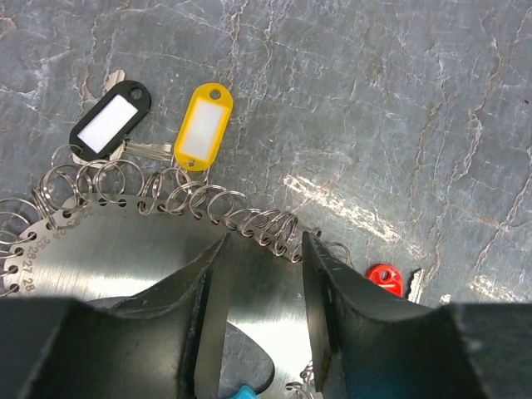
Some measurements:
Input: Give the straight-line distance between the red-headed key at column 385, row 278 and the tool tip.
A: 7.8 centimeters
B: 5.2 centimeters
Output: A
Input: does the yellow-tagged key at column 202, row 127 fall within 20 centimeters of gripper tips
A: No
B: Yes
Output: B
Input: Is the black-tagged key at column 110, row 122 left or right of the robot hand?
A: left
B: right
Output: A
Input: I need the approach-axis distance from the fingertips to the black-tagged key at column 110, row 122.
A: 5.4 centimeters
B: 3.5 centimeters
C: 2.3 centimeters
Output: A
